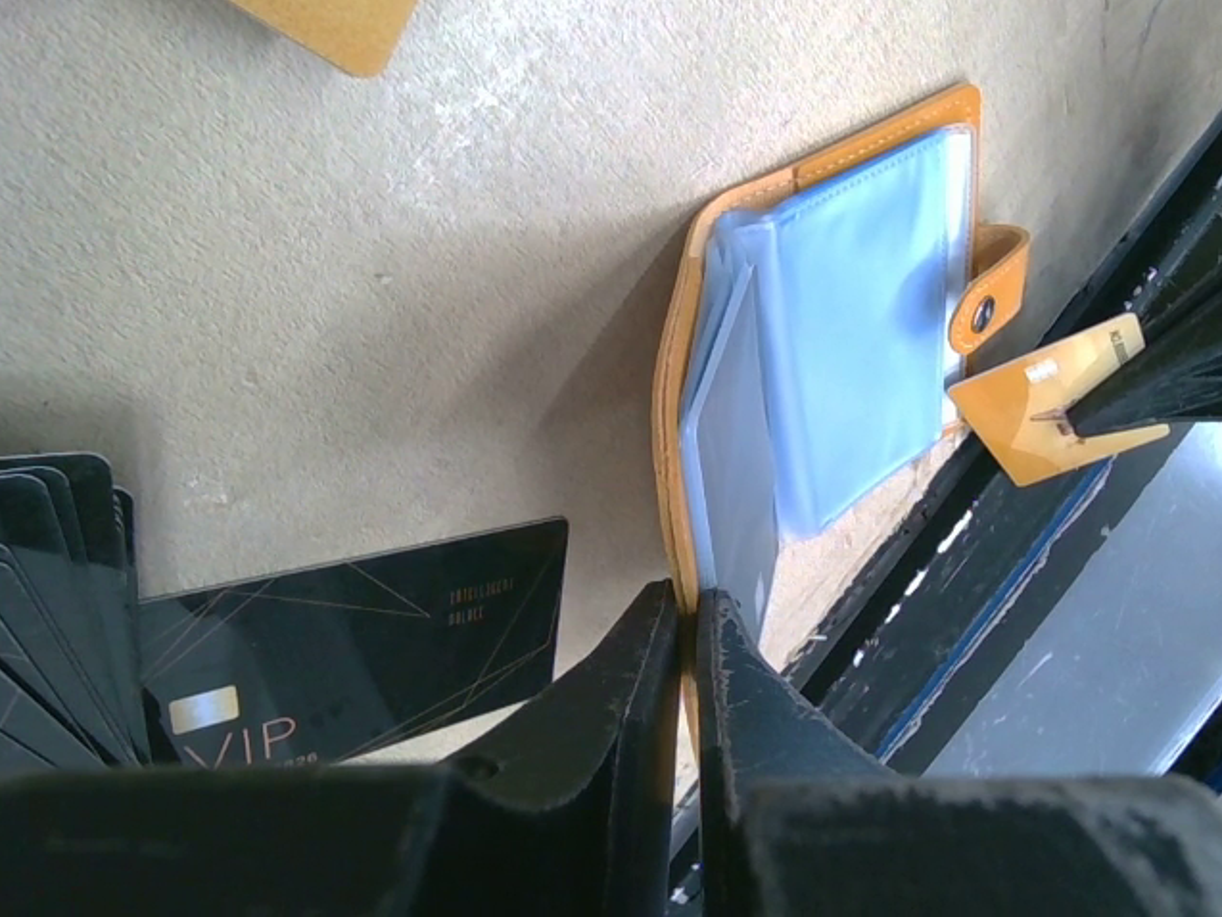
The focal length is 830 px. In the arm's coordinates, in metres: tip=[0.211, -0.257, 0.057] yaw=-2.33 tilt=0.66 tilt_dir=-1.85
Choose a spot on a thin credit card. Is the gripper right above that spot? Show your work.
Thin credit card: at (309, 666)
Going straight down, the gripper lands at: (567, 474)
Gap right in the image ~ -0.060 m
Gap up in the image ~ -0.025 m
Image right, in the arm's axes = (cos(yaw), sin(yaw)) = (cos(-2.33), sin(-2.33)) = (-0.688, -0.725)
Image up, in the arm's axes = (-sin(yaw), cos(yaw)) = (0.725, -0.688)
Move = gap right * image right + gap up * image up = -0.060 * (-0.688, -0.725) + (-0.025) * (0.725, -0.688) = (0.023, 0.061) m
New position = tip + move = (0.211, -0.257) + (0.023, 0.061) = (0.234, -0.196) m
Distance to move = sqrt(0.023**2 + 0.061**2) = 0.065 m
Lined up (within 0.02 m)? 0.065 >= 0.02, so no
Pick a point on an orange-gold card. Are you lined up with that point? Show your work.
Orange-gold card: at (1010, 399)
Going straight down, the gripper lands at: (567, 474)
Gap right in the image ~ 0.135 m
Gap up in the image ~ -0.013 m (measured parallel to the ground, though from here the point appears above the landing spot)
Image right, in the arm's axes = (cos(yaw), sin(yaw)) = (cos(-2.33), sin(-2.33)) = (-0.688, -0.725)
Image up, in the arm's axes = (-sin(yaw), cos(yaw)) = (0.725, -0.688)
Move = gap right * image right + gap up * image up = 0.135 * (-0.688, -0.725) + (-0.013) * (0.725, -0.688) = (-0.102, -0.089) m
New position = tip + move = (0.211, -0.257) + (-0.102, -0.089) = (0.109, -0.346) m
Distance to move = sqrt((-0.102)**2 + (-0.089)**2) = 0.135 m
Lined up (within 0.02 m)? 0.135 >= 0.02, so no
